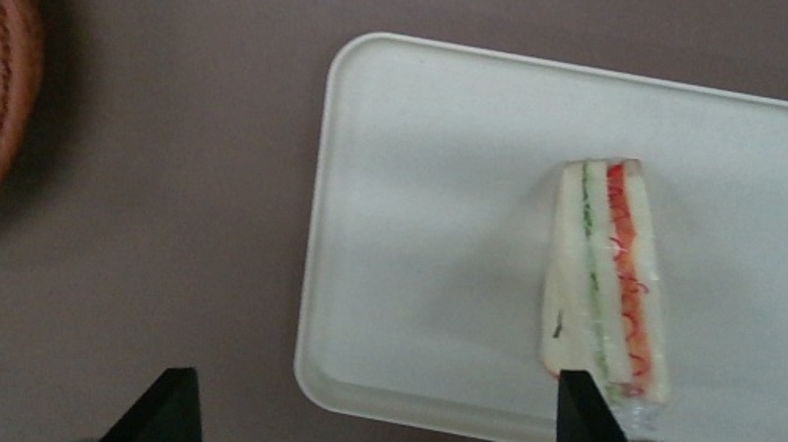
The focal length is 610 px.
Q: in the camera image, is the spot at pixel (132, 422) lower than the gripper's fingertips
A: Yes.
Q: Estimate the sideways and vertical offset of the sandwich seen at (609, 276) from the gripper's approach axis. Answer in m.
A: Right: 0.114m, down: 0.030m.
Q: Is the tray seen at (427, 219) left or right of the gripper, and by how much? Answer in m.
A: Right: 0.012m.
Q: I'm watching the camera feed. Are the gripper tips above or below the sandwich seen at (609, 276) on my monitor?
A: Below.
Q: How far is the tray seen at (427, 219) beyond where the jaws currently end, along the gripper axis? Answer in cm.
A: ~24.2cm.
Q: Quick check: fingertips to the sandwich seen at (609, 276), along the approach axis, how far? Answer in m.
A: ~0.173m.
